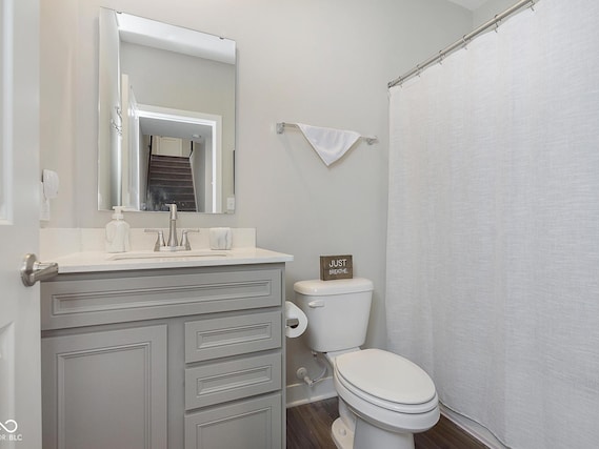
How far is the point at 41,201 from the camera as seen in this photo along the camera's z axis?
113 centimetres

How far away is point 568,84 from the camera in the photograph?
1.04 metres

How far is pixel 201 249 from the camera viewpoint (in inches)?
61.4

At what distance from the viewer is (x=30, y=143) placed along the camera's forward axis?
0.66m

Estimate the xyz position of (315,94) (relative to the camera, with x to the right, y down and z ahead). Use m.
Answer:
(0.10, -0.78, 1.82)

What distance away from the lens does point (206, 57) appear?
62.8 inches

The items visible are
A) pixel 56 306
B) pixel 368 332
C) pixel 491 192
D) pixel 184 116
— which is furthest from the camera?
pixel 368 332

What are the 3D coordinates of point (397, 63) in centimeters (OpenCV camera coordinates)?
(66, -108, 203)

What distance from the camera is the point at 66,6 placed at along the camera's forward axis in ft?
4.32

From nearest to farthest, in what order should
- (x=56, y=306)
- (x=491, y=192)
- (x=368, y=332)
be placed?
(x=56, y=306) < (x=491, y=192) < (x=368, y=332)

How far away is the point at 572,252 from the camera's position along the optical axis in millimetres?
1039

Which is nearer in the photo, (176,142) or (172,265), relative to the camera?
(172,265)

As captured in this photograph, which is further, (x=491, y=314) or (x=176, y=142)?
(x=176, y=142)

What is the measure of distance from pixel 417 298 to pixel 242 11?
1850 millimetres

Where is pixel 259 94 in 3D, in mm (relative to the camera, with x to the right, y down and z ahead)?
(-218, -720, 1701)

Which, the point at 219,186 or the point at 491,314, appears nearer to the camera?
the point at 491,314

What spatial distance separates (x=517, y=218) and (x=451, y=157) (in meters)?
0.46

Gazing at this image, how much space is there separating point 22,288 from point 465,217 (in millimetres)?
1585

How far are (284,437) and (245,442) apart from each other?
16cm

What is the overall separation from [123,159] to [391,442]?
1680mm

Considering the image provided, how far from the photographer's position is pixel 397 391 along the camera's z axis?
1.11 meters

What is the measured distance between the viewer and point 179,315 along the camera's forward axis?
1.10 metres

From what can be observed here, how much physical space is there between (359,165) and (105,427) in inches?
67.6
